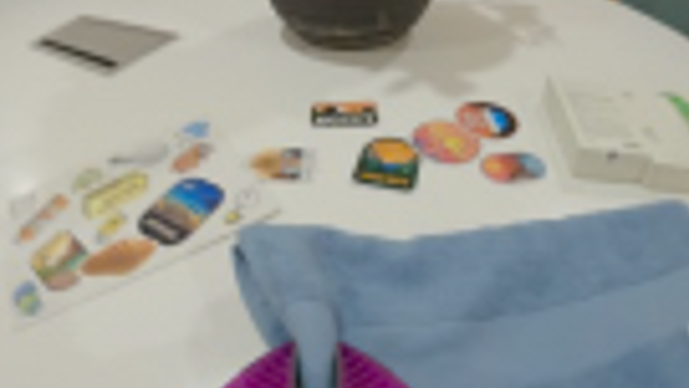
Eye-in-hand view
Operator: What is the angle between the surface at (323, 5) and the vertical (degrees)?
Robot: 3
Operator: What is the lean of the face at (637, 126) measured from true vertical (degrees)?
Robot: 89
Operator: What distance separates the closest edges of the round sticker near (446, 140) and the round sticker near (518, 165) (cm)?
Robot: 1
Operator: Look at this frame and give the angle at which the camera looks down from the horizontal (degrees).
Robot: 44
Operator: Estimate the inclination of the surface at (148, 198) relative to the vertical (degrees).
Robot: 90
